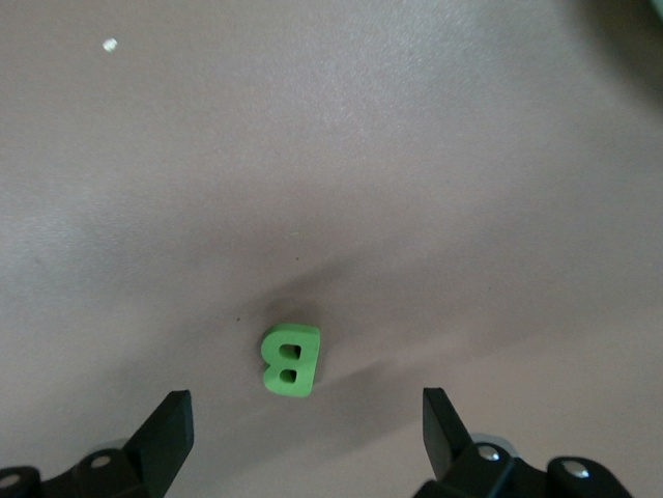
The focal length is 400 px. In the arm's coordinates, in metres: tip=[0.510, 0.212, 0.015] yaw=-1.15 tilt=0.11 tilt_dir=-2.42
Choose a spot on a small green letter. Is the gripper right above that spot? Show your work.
Small green letter: pixel (291, 344)
Where the gripper would land: (308, 380)
Gap right in the picture ≈ -0.007 m
Gap up in the picture ≈ 0.014 m
Picture right, in the arm's axes = (cos(yaw), sin(yaw)) = (cos(-1.15), sin(-1.15)) = (0.408, -0.913)
Picture up, in the arm's axes = (-sin(yaw), cos(yaw)) = (0.913, 0.408)
Move = gap right × picture right + gap up × picture up = -0.007 × (0.408, -0.913) + 0.014 × (0.913, 0.408) = (0.010, 0.012) m
Target = tip + move = (0.510, 0.212) + (0.010, 0.012) = (0.520, 0.224) m
Length of the move = √(0.010² + 0.012²) = 0.016 m
Lined up (within 0.02 m)? 0.016 < 0.02, so yes
